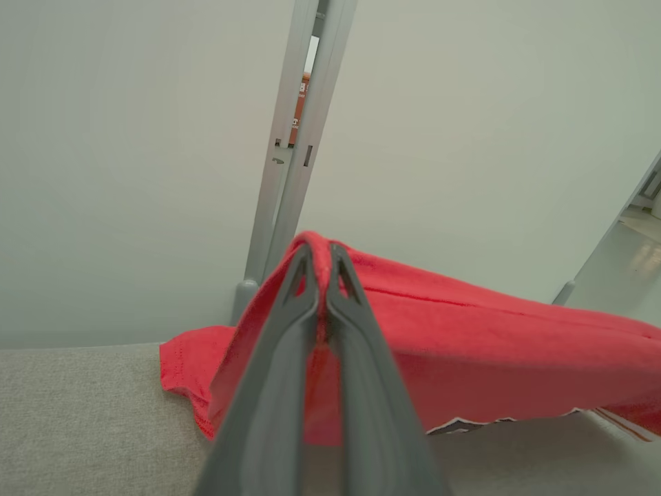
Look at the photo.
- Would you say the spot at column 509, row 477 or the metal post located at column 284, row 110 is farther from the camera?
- the metal post located at column 284, row 110
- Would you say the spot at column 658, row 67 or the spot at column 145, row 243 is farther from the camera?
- the spot at column 658, row 67
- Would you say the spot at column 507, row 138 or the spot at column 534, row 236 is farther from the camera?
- the spot at column 534, row 236
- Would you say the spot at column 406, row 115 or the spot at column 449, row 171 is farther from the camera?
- the spot at column 449, row 171
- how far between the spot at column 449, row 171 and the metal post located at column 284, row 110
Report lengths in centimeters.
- They're about 33.0 cm apart.
